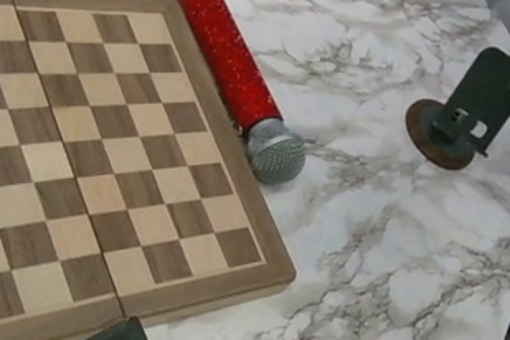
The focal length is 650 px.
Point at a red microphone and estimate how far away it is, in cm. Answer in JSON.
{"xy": [274, 146], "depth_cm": 54.5}
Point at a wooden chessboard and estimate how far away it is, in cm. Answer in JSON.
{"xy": [37, 179], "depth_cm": 44.6}
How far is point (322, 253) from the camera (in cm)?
57.9
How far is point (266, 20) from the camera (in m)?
0.679
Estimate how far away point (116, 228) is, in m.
0.460
